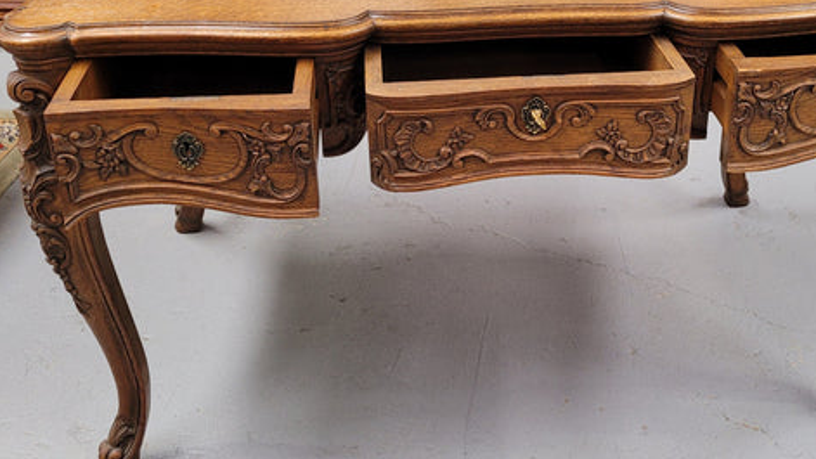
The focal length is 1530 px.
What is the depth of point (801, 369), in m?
2.67
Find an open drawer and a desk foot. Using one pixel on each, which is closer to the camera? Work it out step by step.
Open drawer: at (525, 109), depth: about 215.8 cm
Desk foot: at (118, 456), depth: about 239.6 cm
Depths: 215.8 < 239.6
Closer: open drawer
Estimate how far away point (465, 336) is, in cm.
274.5
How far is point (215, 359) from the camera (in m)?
2.67
